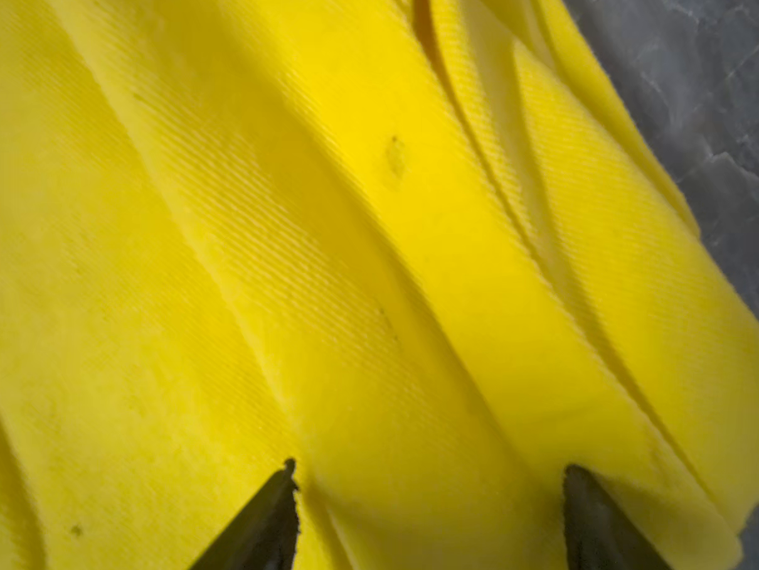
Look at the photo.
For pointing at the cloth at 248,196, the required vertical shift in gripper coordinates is up.
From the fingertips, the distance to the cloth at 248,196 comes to 7.5 centimeters.
